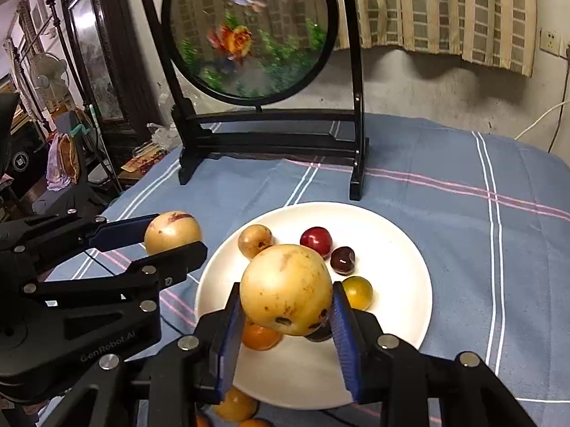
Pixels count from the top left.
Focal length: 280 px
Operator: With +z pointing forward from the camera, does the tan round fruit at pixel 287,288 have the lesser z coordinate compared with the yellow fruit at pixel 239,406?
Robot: yes
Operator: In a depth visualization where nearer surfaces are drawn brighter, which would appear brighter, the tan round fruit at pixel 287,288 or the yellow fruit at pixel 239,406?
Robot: the tan round fruit
